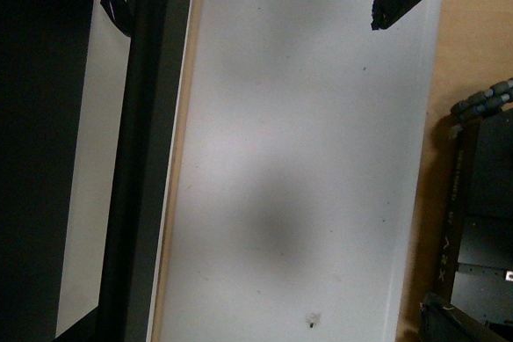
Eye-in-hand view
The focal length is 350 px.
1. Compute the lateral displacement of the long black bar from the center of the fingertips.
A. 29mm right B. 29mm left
B. 29mm left
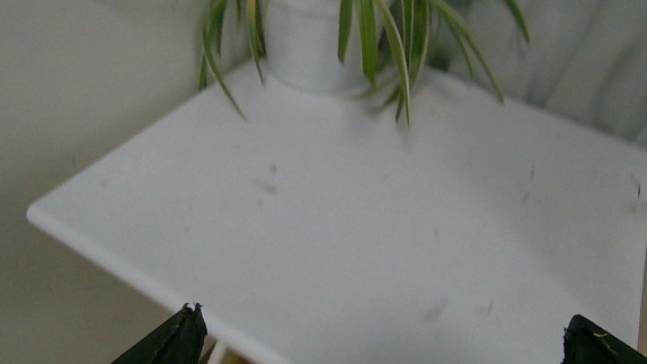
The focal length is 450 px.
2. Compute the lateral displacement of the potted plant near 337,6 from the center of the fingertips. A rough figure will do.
7mm left.
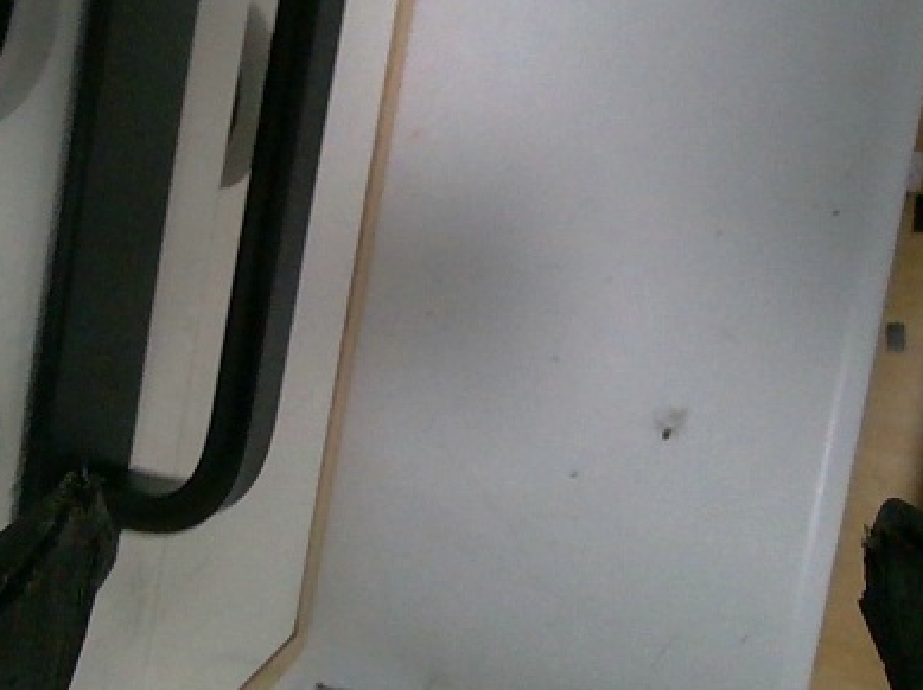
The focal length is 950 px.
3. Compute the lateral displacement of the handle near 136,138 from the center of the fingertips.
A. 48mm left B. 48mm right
A. 48mm left
